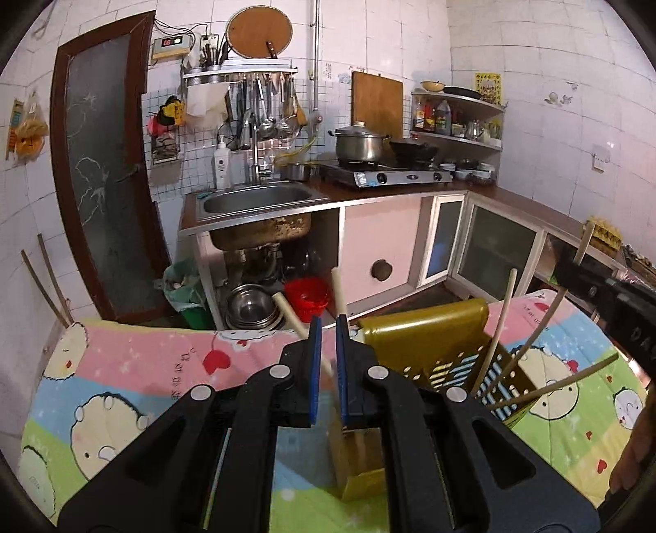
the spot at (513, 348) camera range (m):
0.29
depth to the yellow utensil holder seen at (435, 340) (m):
0.16
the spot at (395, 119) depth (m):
1.53
